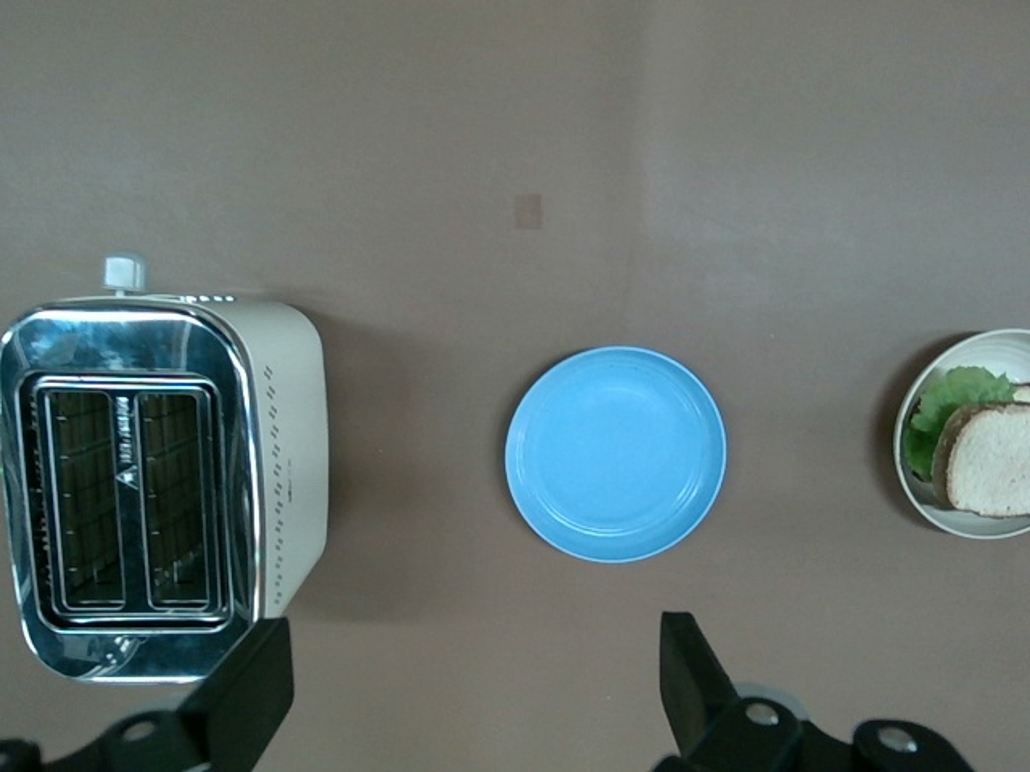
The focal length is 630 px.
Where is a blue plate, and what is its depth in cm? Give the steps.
Location: (615, 452)
Opposite edges: (506, 454), (726, 454)
Apparent size = 726 - 506 = 220 px
Actual size ~ 19.8 cm
Distance from the camera = focal length * actual size / apparent size = 630 * 19.8 / 220 = 56.7 cm
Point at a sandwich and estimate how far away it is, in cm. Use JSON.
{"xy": [988, 459], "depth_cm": 53.3}
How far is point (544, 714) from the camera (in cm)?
61.4
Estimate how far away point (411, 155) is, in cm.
53.1
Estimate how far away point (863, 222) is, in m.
0.557
